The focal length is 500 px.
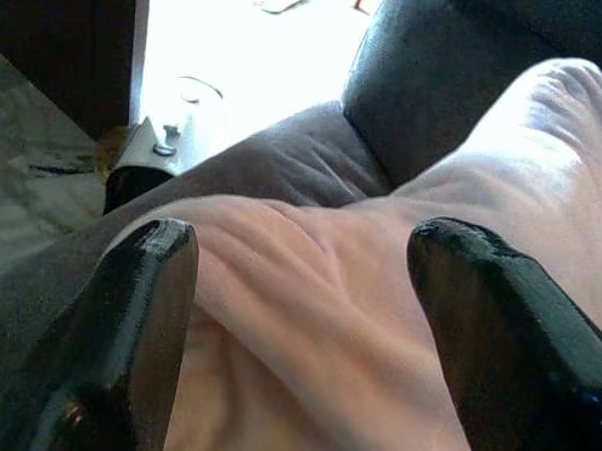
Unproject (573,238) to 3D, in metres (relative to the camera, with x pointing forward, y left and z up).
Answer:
(0.266, -0.142, -0.007)

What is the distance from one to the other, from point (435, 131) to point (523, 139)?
0.795ft

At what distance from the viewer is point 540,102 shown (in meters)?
0.348

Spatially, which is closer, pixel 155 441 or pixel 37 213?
pixel 155 441

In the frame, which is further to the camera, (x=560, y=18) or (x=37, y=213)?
(x=37, y=213)

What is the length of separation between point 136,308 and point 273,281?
0.213 feet

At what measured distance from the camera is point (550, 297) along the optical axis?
0.234ft

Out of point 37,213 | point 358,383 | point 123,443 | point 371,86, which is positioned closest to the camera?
point 123,443

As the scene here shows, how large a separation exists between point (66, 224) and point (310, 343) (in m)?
1.092

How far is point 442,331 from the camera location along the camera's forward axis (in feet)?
0.315

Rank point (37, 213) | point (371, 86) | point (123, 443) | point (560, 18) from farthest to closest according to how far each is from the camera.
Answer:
point (37, 213)
point (371, 86)
point (560, 18)
point (123, 443)

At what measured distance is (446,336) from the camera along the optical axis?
0.305 feet

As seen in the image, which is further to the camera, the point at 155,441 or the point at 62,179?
the point at 62,179

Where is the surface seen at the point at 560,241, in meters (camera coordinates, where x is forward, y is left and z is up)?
(0.258, -0.131, -0.008)

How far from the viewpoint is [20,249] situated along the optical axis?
99.2 centimetres

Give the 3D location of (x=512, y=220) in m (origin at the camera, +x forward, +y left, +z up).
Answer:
(0.249, -0.104, 0.003)

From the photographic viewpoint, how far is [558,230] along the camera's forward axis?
0.856ft

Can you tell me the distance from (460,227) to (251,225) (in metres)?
0.063

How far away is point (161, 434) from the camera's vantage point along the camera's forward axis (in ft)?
0.247

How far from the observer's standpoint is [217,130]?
3.581 feet

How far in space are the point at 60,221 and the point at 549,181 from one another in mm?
1044

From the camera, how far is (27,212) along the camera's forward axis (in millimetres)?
1061

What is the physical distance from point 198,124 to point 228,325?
99.2 centimetres
